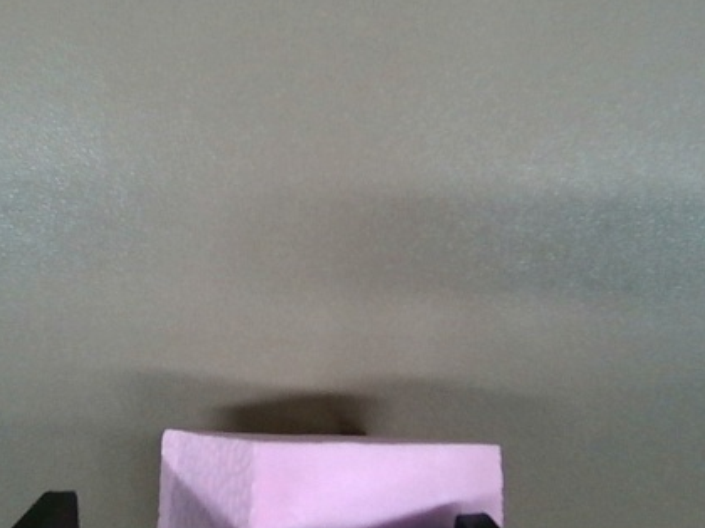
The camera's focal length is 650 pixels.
[request] In this photo, does the spot at (x=452, y=347) lie less than 100 millimetres from the point the shot was taken from? Return a boolean.
[reply] false
[request] I need the actual distance from the spot at (x=454, y=104) to the spot at (x=543, y=195), not the on-screen one.
[reply] 38 millimetres
[request] How far does the spot at (x=543, y=195) lie from the point of view of this shot?
[reply] 197 millimetres
